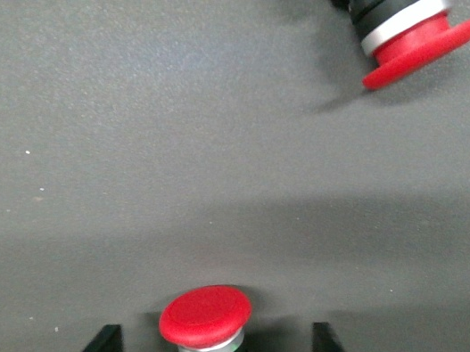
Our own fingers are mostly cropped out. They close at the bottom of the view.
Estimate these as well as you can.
<question>the red-capped button at (207, 342) relative to the jaws, all three axes please
No need to be exact. Say it as you would aloud.</question>
<answer>zero centimetres left / two centimetres up / three centimetres back</answer>
